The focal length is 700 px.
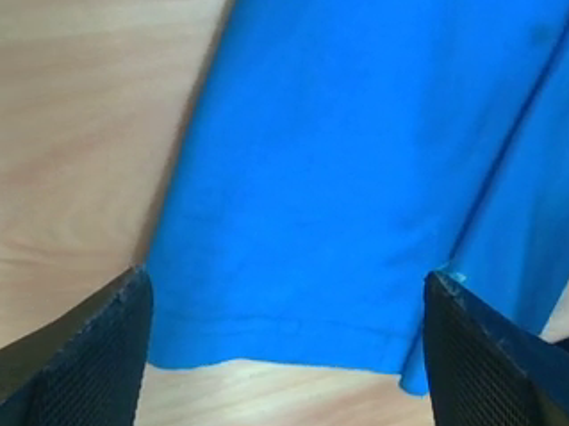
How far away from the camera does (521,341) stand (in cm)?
10.4

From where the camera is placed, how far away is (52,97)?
22.1 centimetres

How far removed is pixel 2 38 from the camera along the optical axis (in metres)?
0.207

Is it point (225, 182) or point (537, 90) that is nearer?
point (225, 182)

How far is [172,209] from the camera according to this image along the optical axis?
0.825 feet

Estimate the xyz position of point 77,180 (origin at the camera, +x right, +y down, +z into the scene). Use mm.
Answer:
(-70, -11, 236)

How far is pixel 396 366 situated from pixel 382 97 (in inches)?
5.53

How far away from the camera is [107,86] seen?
0.226 m

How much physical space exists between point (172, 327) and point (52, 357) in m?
0.182

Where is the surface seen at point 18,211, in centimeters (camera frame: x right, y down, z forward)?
(-8.9, -0.1, 23.4)

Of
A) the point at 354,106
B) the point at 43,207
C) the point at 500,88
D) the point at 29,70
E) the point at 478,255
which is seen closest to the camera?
the point at 29,70

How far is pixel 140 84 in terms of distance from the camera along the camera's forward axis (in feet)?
0.754

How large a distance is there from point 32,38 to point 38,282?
3.44 inches

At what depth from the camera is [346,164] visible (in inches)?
10.70

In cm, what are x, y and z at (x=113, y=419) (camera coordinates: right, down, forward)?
(-2.9, 3.5, 11.9)

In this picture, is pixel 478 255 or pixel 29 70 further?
pixel 478 255

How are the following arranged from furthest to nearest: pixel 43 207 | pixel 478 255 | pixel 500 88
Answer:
pixel 478 255 → pixel 500 88 → pixel 43 207

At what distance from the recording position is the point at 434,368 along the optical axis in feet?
0.450

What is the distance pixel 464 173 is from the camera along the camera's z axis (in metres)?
0.299

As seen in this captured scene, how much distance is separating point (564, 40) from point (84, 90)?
7.63 inches

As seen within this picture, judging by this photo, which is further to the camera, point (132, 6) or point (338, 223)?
point (338, 223)

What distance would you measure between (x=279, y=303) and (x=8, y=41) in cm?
14.6

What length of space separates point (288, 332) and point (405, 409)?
10.0cm
